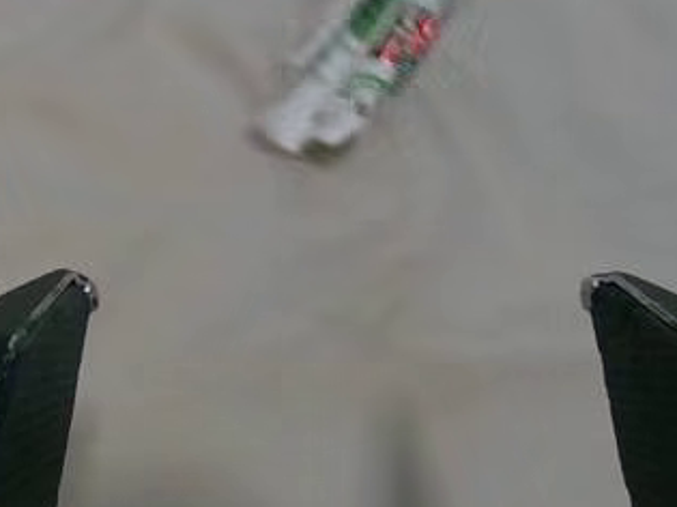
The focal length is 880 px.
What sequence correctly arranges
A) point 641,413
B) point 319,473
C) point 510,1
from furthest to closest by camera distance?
point 510,1, point 319,473, point 641,413

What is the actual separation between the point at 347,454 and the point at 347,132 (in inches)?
3.66

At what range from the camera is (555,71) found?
0.862ft

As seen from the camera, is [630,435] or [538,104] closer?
[630,435]

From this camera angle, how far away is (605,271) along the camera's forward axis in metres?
0.23

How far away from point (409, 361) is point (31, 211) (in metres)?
0.11

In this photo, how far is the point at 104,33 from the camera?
270 mm

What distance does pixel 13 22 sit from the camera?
0.893ft

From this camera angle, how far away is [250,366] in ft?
0.69

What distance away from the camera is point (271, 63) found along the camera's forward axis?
0.865 feet

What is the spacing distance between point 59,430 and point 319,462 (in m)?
0.11

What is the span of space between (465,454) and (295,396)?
0.133 ft

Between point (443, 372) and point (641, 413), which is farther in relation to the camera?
point (443, 372)

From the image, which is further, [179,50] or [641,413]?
[179,50]

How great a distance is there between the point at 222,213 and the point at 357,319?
0.157ft

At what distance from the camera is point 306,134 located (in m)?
0.24

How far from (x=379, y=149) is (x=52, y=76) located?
10.3cm

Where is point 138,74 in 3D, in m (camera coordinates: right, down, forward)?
(-0.062, -0.055, 0.261)

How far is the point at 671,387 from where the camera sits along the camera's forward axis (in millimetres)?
92

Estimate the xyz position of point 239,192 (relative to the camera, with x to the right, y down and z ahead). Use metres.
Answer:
(-0.028, -0.017, 0.238)

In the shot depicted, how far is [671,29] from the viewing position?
0.27 metres

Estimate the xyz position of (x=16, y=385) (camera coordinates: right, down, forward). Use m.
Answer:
(-0.030, 0.012, 0.081)

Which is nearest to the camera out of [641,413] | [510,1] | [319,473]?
[641,413]
